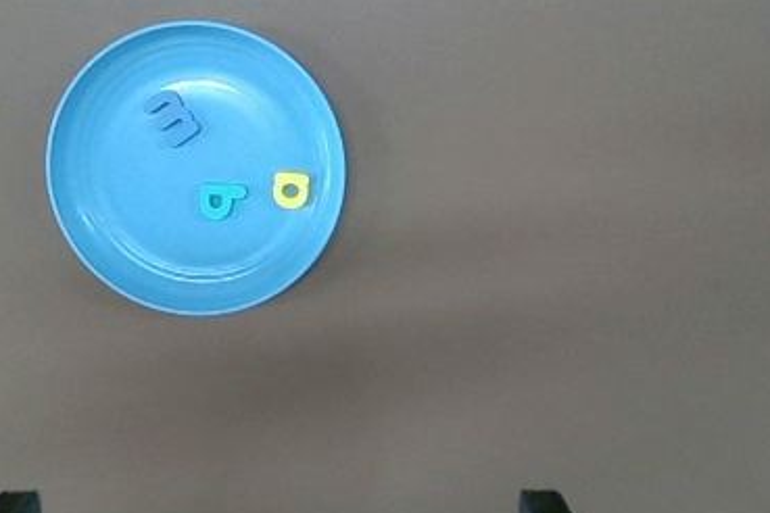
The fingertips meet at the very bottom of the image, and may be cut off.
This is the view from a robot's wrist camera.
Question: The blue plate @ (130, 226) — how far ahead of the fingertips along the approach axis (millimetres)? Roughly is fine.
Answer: About 397 millimeters

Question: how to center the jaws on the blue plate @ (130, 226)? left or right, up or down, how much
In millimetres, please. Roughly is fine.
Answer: 131 millimeters to the left, 11 millimeters up

